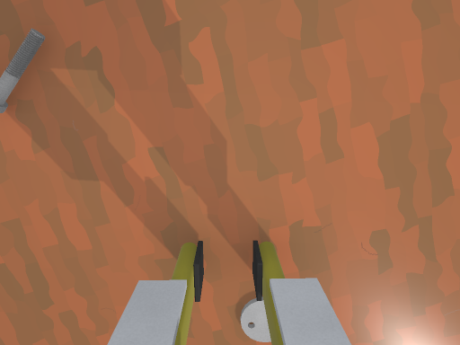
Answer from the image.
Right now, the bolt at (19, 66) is 5.2in from the gripper tips.
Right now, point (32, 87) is 4.9in from the gripper tips.
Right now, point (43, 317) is 4.5in from the gripper tips.
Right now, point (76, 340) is 4.2in from the gripper tips.
